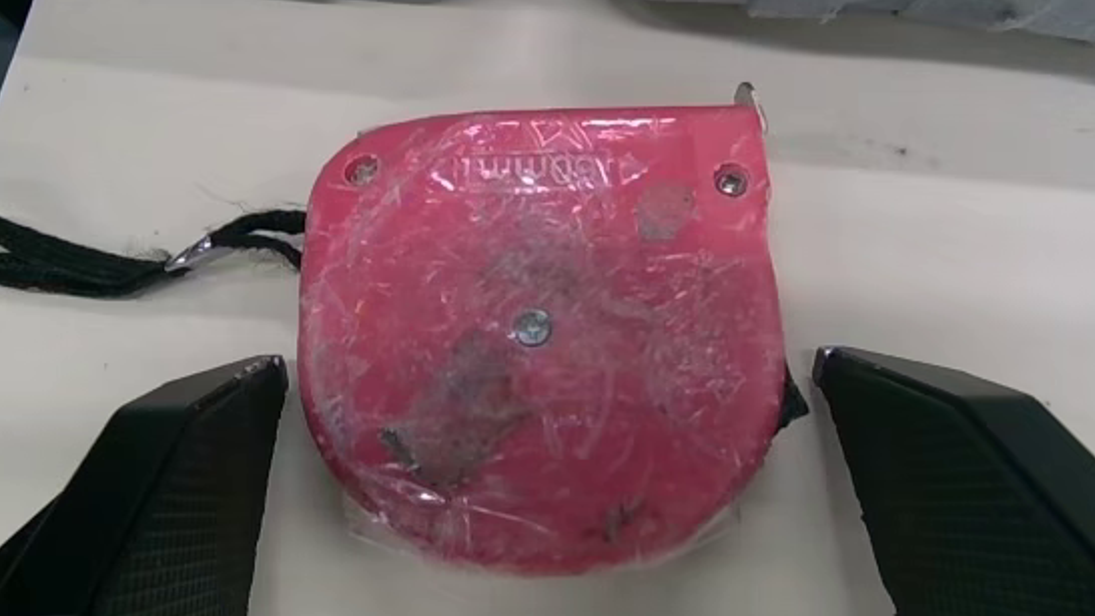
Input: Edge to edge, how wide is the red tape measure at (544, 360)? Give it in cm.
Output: 5.4
